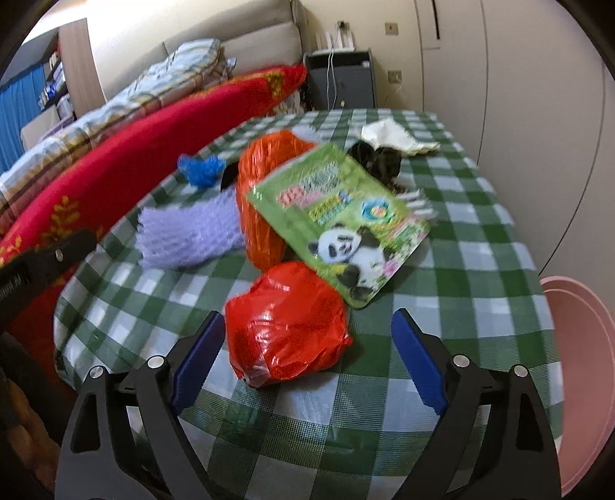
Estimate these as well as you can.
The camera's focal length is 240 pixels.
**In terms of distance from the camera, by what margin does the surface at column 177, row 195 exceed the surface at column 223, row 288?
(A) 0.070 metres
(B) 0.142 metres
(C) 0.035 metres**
B

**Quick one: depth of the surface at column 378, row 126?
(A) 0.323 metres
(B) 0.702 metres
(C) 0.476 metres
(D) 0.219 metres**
A

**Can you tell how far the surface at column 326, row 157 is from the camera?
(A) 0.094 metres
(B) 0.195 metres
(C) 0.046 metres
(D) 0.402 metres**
B

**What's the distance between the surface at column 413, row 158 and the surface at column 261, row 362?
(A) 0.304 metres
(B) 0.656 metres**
A

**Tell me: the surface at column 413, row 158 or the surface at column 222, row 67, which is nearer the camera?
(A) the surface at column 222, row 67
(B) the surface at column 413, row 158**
B

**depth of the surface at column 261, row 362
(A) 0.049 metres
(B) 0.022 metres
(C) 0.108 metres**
C

